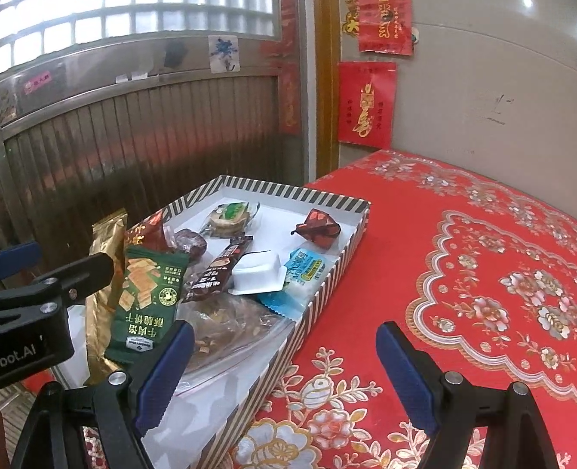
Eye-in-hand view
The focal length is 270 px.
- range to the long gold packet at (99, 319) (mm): 153
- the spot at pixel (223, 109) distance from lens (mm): 500
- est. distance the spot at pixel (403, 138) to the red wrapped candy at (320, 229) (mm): 567
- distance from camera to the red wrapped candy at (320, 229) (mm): 253
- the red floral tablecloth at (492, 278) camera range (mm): 233
